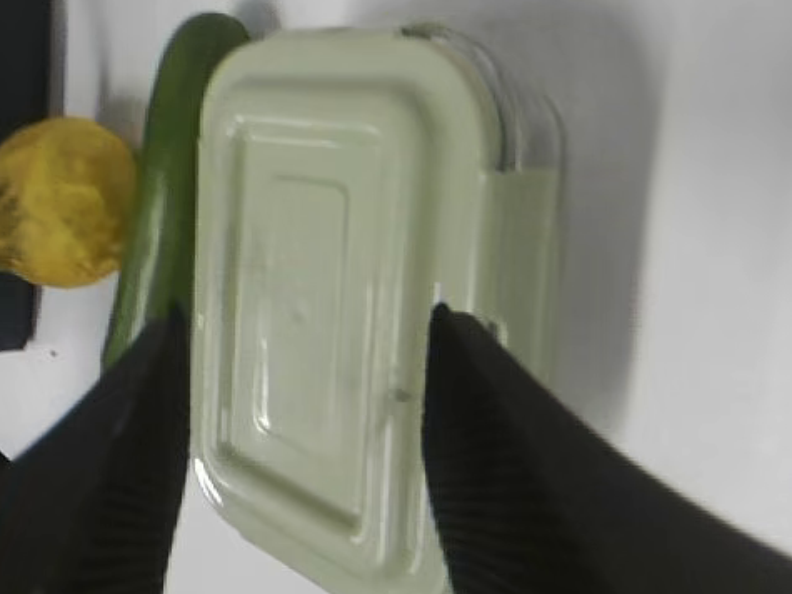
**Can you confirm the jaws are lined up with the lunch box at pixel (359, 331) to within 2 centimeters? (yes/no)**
No.

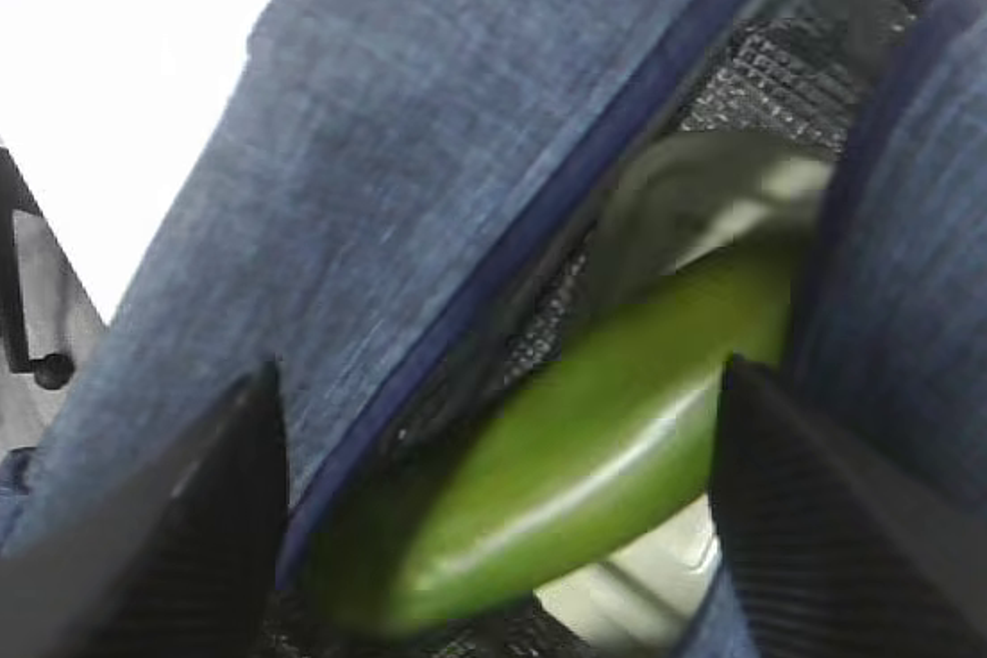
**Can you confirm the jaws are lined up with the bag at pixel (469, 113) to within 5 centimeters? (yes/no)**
Yes.

